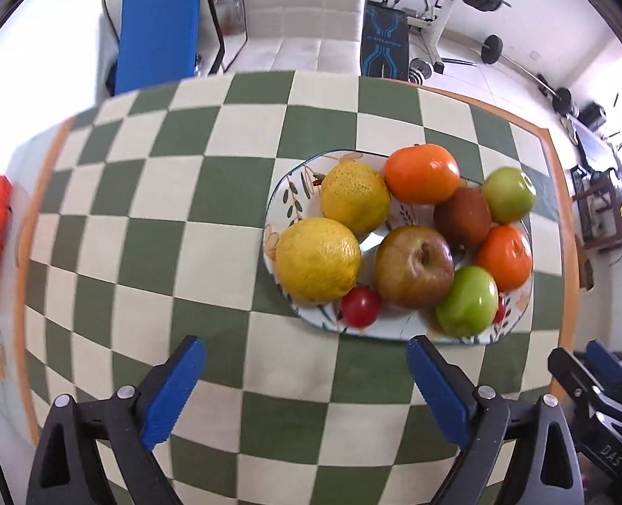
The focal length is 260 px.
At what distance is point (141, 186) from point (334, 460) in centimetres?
35.0

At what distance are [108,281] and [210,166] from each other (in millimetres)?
168

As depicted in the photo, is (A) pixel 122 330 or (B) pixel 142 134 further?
(B) pixel 142 134

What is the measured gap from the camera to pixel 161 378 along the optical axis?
0.074 metres

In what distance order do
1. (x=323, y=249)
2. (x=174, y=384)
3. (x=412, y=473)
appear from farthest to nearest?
(x=412, y=473) > (x=323, y=249) > (x=174, y=384)

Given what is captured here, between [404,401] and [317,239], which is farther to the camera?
[404,401]

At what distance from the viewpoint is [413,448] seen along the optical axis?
0.623 ft

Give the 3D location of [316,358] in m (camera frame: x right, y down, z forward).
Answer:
(0.005, 0.090, 0.209)

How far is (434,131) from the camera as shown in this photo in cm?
25.4

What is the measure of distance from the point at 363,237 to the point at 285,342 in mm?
109

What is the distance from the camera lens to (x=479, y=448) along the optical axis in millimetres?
43

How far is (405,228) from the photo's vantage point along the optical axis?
6.86 inches

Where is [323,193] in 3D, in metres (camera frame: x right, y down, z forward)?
(0.010, -0.044, 0.189)

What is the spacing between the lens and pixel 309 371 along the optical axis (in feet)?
0.677

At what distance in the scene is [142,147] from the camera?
0.248 m

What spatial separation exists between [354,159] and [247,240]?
4.71 inches

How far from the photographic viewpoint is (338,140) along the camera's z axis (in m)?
0.248

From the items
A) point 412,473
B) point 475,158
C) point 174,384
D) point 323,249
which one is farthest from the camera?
point 475,158

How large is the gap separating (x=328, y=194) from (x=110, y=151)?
0.981 feet

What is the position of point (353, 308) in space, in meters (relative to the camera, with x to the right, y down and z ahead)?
(0.031, 0.040, 0.181)

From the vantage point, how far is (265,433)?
0.194 m

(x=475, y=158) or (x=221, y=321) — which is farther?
(x=475, y=158)

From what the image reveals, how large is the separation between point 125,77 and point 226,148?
28.62 inches
